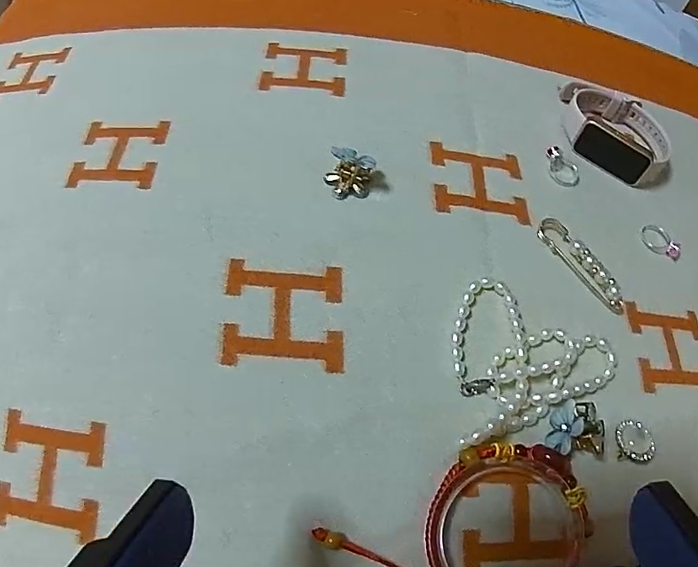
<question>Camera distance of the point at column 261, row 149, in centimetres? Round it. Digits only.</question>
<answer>24</answer>
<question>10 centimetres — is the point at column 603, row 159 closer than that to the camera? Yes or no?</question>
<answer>No.</answer>
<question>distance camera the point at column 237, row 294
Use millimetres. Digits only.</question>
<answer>199</answer>
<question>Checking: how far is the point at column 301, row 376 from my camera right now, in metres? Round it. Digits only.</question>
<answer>0.19</answer>
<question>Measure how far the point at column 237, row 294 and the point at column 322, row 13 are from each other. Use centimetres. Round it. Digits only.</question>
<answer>20</answer>
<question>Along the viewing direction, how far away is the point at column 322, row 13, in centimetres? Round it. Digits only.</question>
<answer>30</answer>
